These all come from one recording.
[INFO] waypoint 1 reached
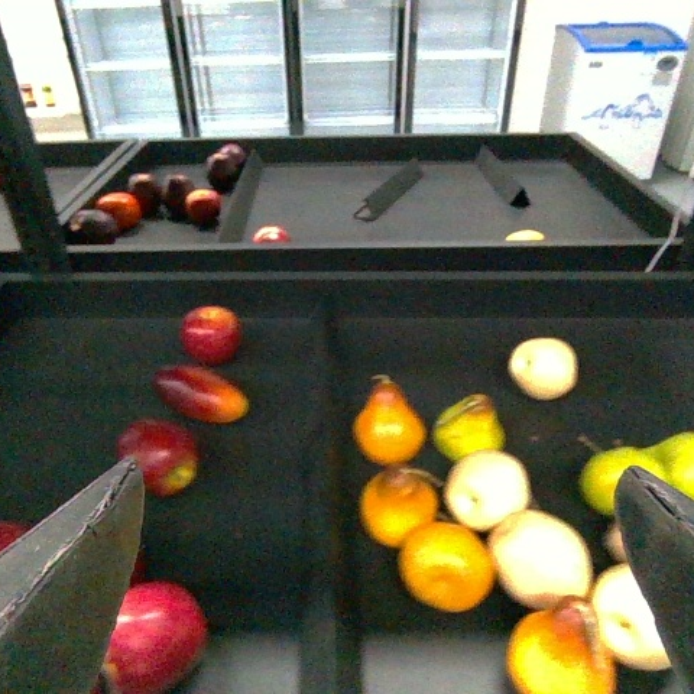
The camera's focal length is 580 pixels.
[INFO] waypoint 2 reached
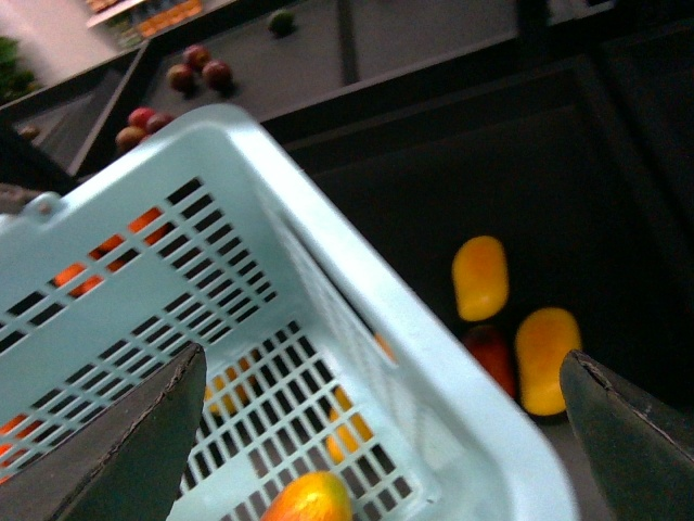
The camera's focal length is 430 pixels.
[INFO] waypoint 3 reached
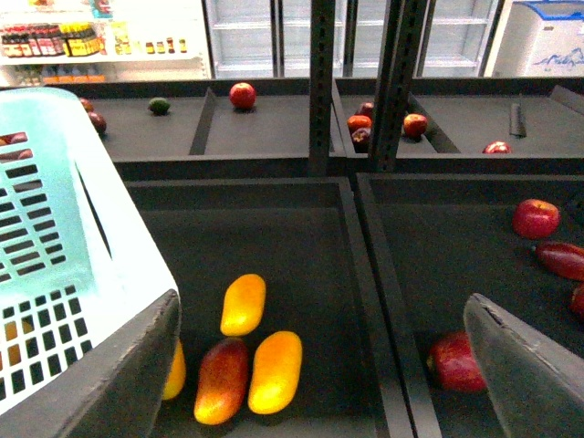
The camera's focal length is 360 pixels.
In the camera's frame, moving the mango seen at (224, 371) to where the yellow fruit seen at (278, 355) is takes 7.2 centimeters right, 1.4 centimeters up and 2.3 centimeters forward.
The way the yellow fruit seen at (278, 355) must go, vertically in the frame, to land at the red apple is up.
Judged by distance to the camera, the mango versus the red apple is closer.
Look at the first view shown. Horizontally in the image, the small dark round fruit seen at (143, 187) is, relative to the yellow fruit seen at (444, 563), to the left.
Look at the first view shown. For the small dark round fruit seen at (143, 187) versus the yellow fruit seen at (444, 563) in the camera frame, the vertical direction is up.
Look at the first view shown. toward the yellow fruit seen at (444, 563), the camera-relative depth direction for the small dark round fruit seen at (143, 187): closer
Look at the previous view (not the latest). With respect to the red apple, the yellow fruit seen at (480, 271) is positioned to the right in the frame.
